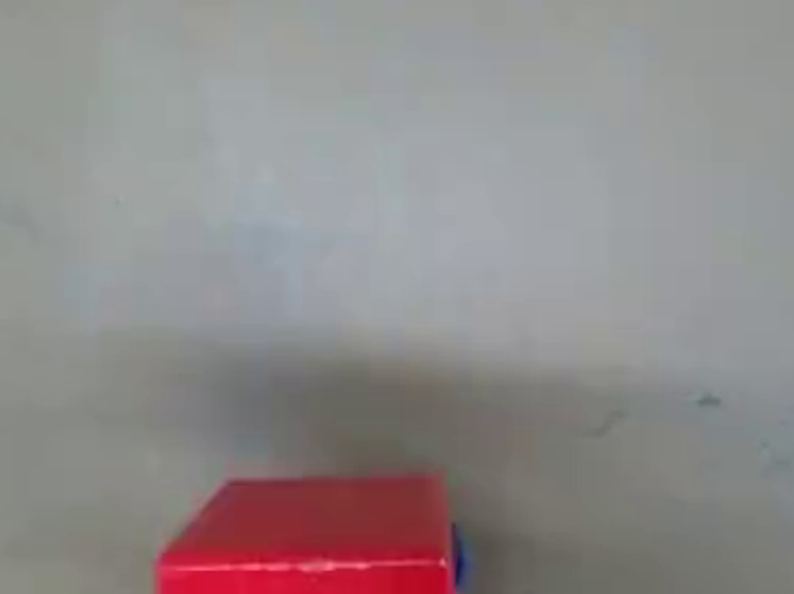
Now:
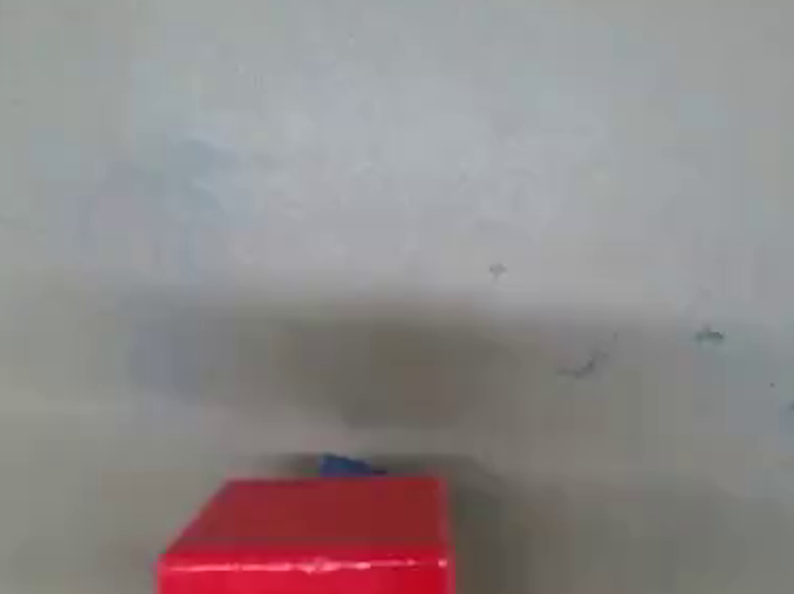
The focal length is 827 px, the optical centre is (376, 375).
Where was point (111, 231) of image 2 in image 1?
[183, 292]
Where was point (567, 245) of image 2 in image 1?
[582, 317]
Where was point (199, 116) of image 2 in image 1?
[265, 195]
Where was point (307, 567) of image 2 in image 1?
moved
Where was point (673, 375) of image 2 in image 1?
[673, 432]
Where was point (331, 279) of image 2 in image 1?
[375, 341]
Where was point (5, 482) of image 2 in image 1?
[76, 512]
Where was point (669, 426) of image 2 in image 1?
[669, 477]
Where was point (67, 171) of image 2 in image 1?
[146, 239]
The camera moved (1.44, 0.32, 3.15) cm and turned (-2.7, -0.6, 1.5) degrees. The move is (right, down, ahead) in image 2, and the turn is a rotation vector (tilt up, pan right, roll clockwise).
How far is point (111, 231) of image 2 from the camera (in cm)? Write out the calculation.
In image 1: (183, 292)
Lens distortion: small
With the camera's turn undone = (183, 292) rotated by (2.7, 0.6, -1.5) degrees = (188, 258)
Disparity in x = 188 - 111 = 77 px
Pixels from centre = 188 - 376 = -188 px
Depth = (focal length * move right - pixels from centre * move ahead) / disparity = (827 * 1.44 - (-188) * 3.15) / 77 = (1190.88 - (-592.2)) / 77 = 1783.08 / 77 = 23.2 cm
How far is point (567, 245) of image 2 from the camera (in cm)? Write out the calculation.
In image 1: (582, 317)
Lens distortion: small
With the camera's turn undone = (582, 317) rotated by (2.7, 0.6, -1.5) degrees = (590, 272)
Disparity in y = 272 - 245 = 27 px
Pixels from centre = 272 - 375 = -103 px
Depth = (focal length * move down - pixels from centre * move ahead) / disparity = (827 * 0.32 - (-103) * 3.15) / 27 = (264.64 - (-324.45)) / 27 = 589.09 / 27 = 21.8 cm
